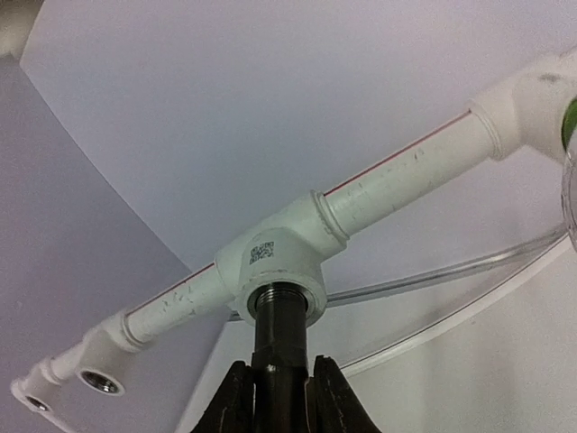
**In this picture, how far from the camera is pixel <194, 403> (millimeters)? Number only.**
648

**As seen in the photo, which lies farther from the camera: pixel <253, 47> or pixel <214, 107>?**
pixel <214, 107>

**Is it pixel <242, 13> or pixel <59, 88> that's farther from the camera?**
pixel <59, 88>

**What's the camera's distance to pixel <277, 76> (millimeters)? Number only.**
427

